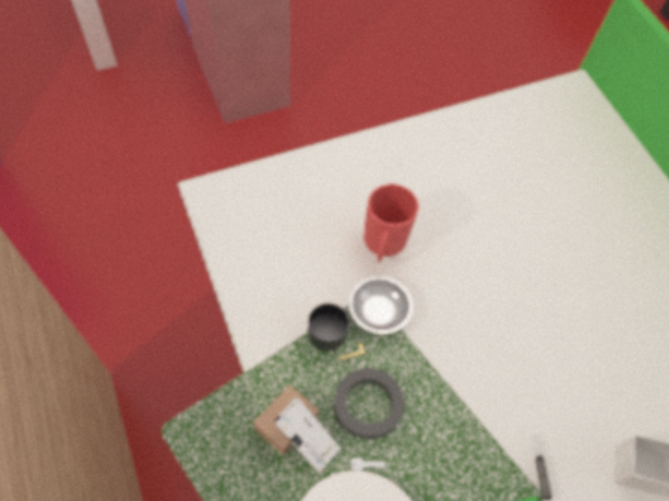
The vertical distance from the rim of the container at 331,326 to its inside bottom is 4.4 cm.
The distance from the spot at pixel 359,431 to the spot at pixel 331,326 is 19.5 cm.
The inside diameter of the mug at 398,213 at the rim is 8.2 cm.
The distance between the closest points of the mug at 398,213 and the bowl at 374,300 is 2.6 cm.
